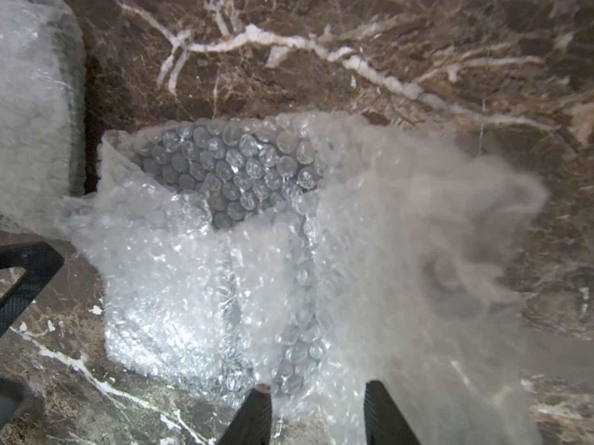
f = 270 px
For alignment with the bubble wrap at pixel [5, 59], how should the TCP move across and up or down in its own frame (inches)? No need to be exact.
Move 7 in left and 4 in up.
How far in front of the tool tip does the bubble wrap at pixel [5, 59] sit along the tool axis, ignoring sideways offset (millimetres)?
Approx. 107 mm.
